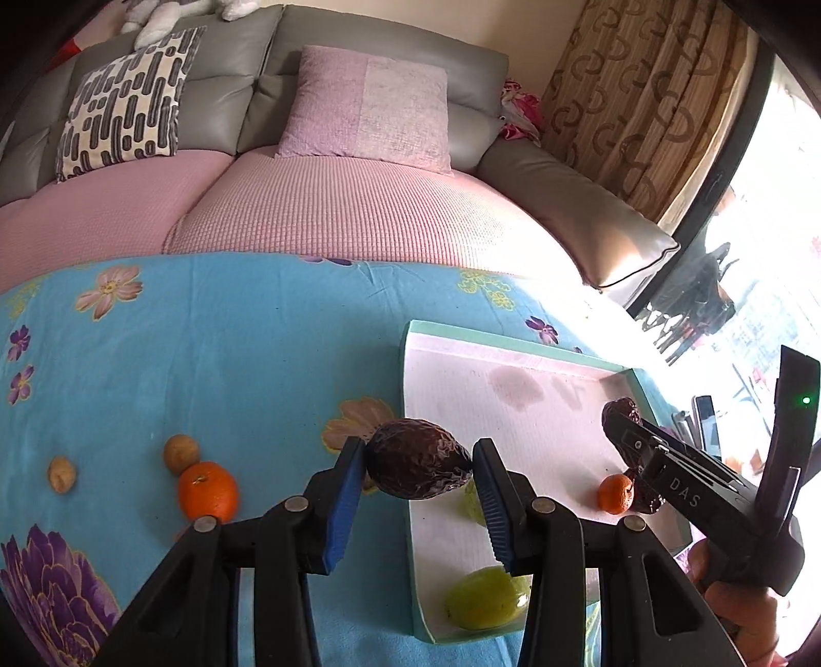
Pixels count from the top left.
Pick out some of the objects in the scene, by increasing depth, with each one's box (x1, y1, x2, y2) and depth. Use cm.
- green fruit: [445, 566, 531, 631], 12.9 cm
- green fruit: [464, 478, 486, 526], 17.6 cm
- white shallow box: [403, 321, 692, 643], 27.9 cm

